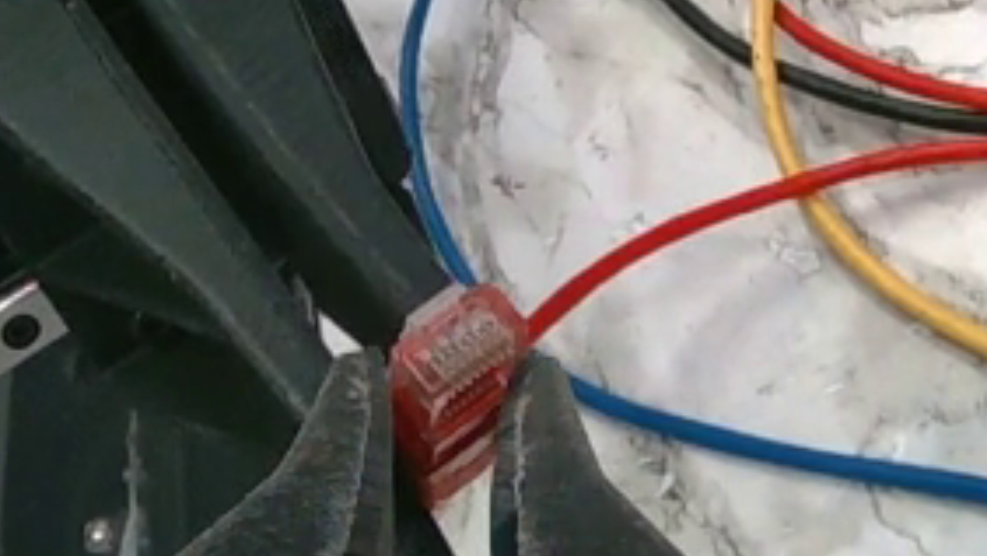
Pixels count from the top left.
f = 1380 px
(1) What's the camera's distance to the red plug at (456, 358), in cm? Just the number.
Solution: 13.2
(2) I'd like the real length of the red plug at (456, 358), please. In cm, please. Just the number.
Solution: 2.0
